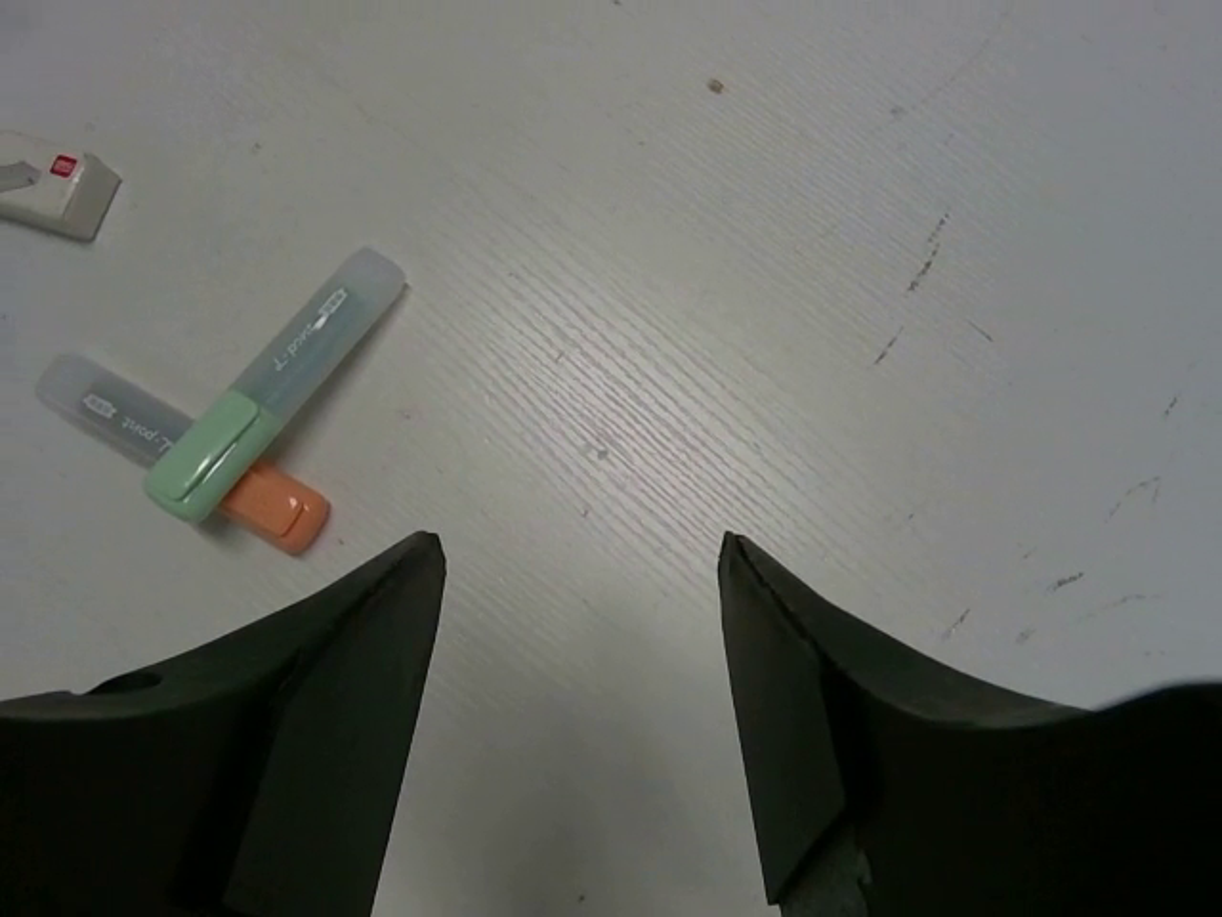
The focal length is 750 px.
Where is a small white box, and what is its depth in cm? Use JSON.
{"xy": [58, 190], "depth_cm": 28.1}
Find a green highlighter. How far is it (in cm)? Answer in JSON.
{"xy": [188, 482], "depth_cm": 24.4}
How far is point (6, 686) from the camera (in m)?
0.270
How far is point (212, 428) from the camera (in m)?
0.250
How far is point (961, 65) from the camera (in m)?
0.302
